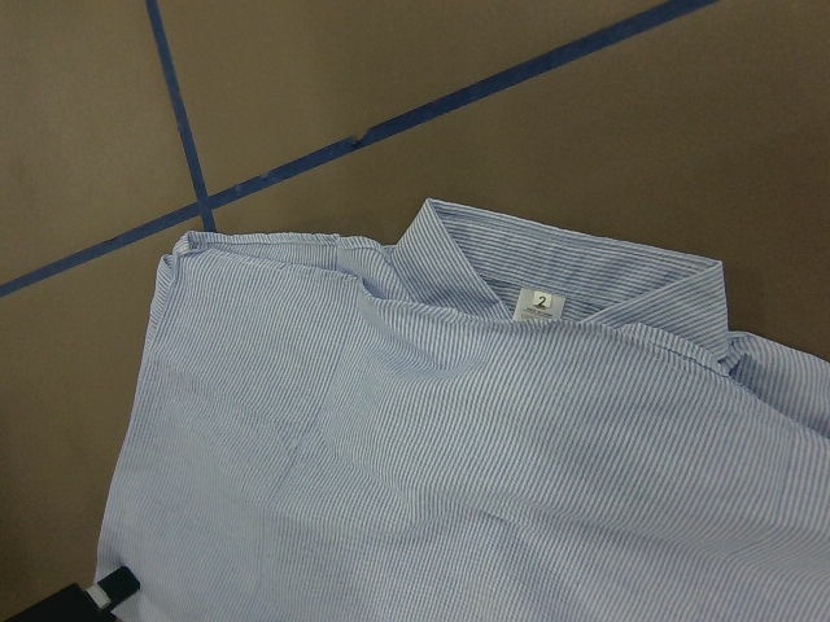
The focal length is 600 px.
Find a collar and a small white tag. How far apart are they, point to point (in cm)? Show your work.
Collar: at (457, 246), depth ≈ 34.4 cm
Small white tag: at (534, 305), depth ≈ 34.2 cm
Difference in the image plane ≈ 5.5 cm
Depth difference = 34.4 - 34.2 = 0.2 cm
Straight-line distance = sqrt(difference in the image plane^2 + depth difference^2) = sqrt(5.5^2 + 0.2^2) = 5.5 cm
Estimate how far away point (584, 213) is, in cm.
33.3
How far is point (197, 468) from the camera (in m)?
0.41
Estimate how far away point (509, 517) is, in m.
0.33
